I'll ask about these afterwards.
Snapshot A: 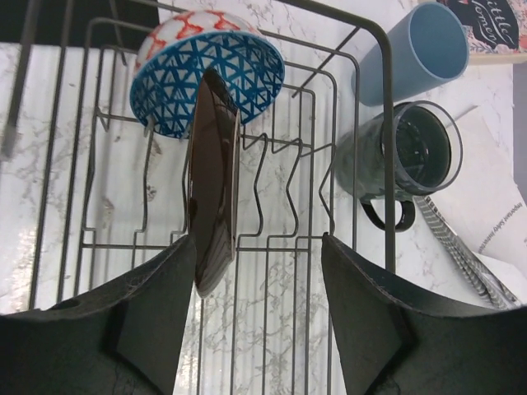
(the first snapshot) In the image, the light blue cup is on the right.
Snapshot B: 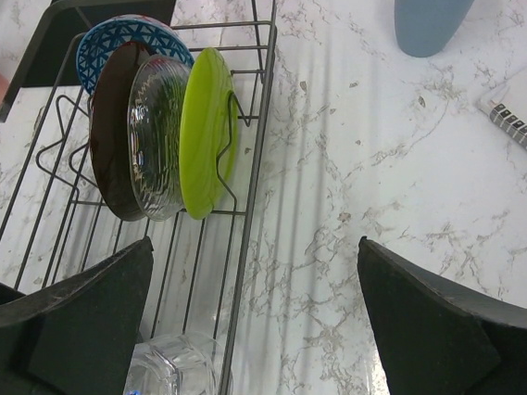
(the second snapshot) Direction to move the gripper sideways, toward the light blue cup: right.
